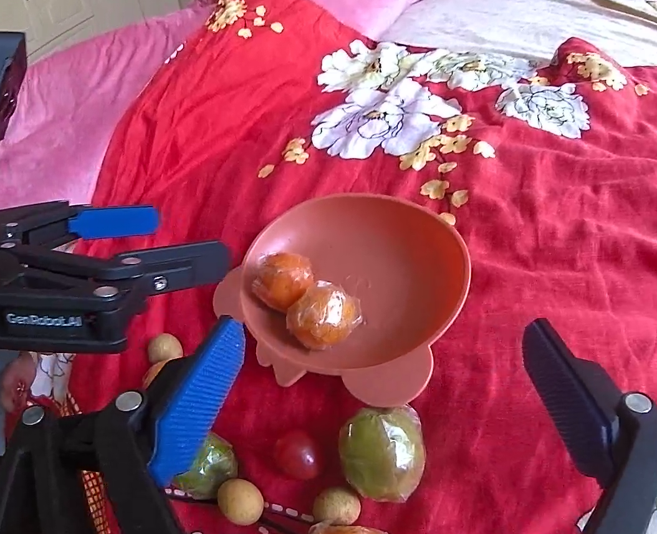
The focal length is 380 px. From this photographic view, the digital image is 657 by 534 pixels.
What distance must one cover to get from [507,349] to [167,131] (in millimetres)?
395

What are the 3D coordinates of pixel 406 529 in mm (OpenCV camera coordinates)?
(33, 131, 154)

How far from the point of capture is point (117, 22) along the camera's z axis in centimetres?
188.2

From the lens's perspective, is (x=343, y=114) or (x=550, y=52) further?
(x=550, y=52)

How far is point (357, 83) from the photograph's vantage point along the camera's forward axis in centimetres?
44.6

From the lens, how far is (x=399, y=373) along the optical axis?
188 mm

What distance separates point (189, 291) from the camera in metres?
0.289

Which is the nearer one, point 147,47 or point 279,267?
point 279,267

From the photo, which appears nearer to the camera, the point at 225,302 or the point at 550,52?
the point at 225,302

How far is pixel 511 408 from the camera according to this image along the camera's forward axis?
0.167 meters

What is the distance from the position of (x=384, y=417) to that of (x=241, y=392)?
9.8 centimetres

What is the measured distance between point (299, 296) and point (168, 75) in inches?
13.30

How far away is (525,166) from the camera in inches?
10.77

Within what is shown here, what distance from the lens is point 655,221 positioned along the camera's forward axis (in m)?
0.207

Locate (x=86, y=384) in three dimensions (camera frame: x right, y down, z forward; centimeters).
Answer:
(-18.6, 9.4, 24.0)

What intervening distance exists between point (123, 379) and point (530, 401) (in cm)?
26.0

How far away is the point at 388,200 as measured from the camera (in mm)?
268

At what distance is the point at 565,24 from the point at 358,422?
0.814 metres

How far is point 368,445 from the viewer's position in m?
0.164

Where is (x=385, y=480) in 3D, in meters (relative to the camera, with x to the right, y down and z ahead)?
(0.023, 0.100, 0.157)

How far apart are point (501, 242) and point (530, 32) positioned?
0.569 metres

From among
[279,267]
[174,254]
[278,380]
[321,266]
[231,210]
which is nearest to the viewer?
[174,254]

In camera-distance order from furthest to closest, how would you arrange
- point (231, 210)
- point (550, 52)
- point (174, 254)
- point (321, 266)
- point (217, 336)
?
point (550, 52)
point (231, 210)
point (321, 266)
point (174, 254)
point (217, 336)
